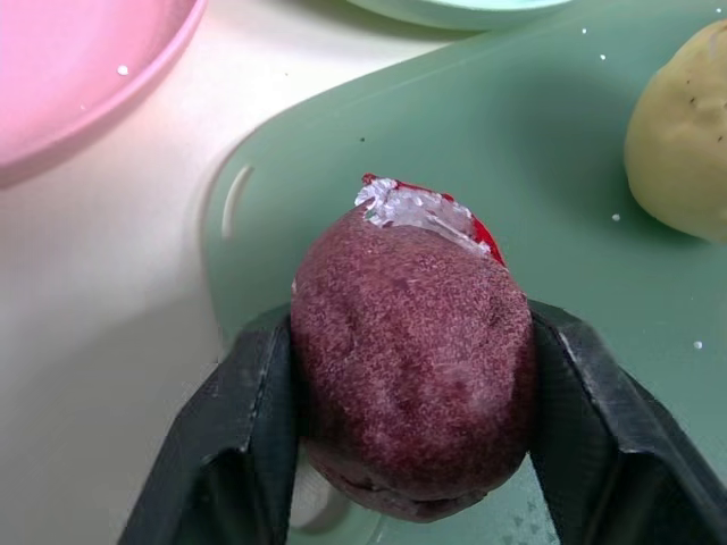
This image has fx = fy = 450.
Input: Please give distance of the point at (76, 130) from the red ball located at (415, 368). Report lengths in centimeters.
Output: Somewhere around 12 centimeters.
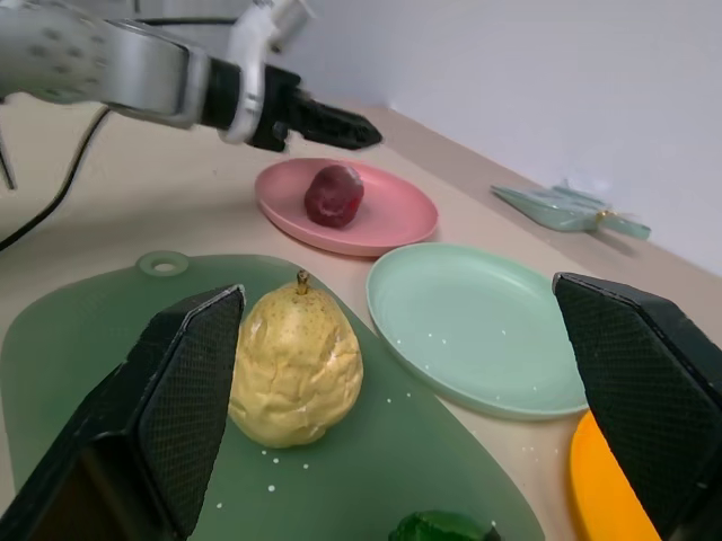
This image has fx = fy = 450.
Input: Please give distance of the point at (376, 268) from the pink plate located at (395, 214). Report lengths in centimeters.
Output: Somewhere around 14 centimeters.
